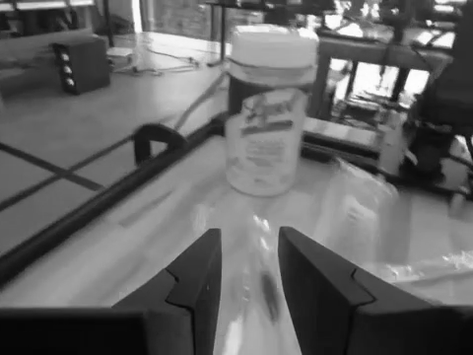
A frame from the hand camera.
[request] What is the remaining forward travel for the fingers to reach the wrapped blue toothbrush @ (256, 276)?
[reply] 18.6 centimetres.
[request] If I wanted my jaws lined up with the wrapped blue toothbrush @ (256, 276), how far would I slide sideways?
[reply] Right: 2.4 centimetres.
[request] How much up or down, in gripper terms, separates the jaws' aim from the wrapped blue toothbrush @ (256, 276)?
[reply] Down: 15.5 centimetres.
